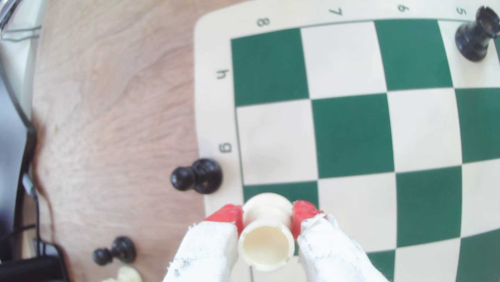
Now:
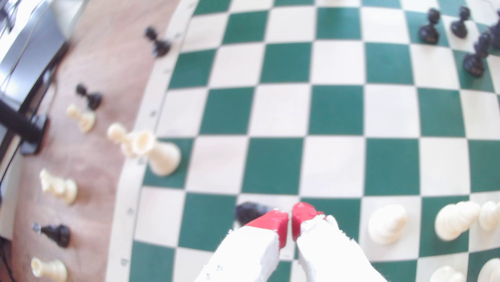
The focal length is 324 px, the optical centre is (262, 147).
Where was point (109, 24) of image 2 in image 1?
[82, 92]
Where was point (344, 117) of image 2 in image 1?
[487, 270]
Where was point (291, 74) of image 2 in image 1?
[439, 224]
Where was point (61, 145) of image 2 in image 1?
out of view
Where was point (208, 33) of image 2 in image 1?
[289, 141]
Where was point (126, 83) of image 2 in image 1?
[165, 228]
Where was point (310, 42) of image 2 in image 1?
[460, 163]
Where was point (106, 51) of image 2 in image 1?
[98, 152]
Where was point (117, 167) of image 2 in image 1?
out of view
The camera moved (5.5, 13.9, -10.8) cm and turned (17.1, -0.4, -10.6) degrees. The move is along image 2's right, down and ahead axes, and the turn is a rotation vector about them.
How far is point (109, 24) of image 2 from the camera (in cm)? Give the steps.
Same point in image 1: (82, 92)
Lens distortion: too large to triangulate
Estimated depth ≈ 30.6 cm
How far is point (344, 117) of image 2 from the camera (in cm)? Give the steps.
Same point in image 1: (487, 270)
Lens distortion: too large to triangulate
Estimated depth ≈ 19.6 cm
